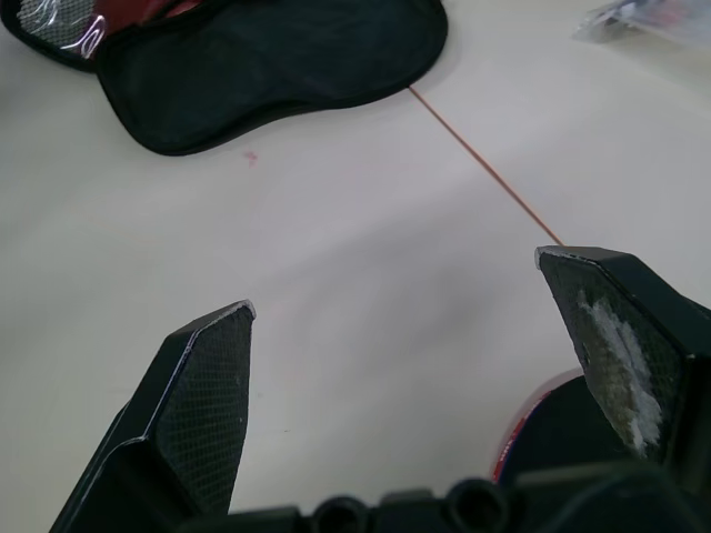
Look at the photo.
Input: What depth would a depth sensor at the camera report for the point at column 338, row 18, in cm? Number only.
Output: 36.9
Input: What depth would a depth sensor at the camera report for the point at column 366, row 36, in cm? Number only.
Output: 36.1
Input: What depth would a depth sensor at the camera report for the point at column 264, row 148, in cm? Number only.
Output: 30.0
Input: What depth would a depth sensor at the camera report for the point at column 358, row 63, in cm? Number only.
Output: 34.3
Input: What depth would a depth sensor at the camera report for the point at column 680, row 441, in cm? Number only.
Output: 6.1
